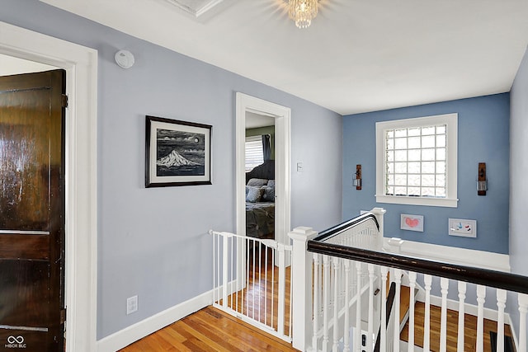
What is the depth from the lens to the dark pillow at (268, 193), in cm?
539.6
